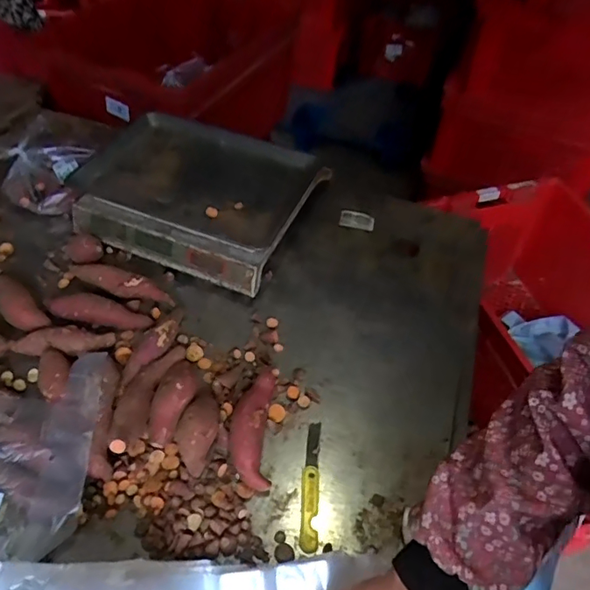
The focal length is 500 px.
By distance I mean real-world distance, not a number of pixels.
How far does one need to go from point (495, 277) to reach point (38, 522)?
1.222 meters

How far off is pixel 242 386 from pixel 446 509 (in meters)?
0.304

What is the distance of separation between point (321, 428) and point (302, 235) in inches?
13.20

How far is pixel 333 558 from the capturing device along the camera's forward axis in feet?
1.597

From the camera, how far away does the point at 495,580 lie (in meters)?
0.388

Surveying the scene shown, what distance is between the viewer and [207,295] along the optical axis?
74.0cm

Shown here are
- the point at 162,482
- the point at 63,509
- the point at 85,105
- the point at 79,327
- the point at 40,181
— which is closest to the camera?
the point at 63,509

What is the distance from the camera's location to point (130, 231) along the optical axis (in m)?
0.740

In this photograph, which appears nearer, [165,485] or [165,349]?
[165,485]

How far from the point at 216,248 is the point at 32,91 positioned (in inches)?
26.08

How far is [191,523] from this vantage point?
53.0 cm

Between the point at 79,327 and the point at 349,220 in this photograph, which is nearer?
the point at 79,327

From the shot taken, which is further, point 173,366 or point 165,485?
point 173,366

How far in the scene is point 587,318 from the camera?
4.597 ft

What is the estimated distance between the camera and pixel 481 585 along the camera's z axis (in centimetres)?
37.8

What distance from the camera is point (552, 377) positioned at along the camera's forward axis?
390 millimetres

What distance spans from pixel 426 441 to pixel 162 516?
32.4cm

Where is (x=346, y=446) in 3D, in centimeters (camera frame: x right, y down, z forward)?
(6.2, 18.4, 60.6)

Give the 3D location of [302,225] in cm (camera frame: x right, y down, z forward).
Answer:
(1.2, -11.6, 83.2)

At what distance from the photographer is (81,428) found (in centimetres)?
55.1

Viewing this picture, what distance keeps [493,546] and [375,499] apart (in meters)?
0.192

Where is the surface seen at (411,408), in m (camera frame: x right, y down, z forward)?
(0.154, 0.149, 0.655)

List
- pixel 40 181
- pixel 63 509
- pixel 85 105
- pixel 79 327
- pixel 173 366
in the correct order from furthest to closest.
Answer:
pixel 85 105 > pixel 40 181 > pixel 79 327 > pixel 173 366 > pixel 63 509
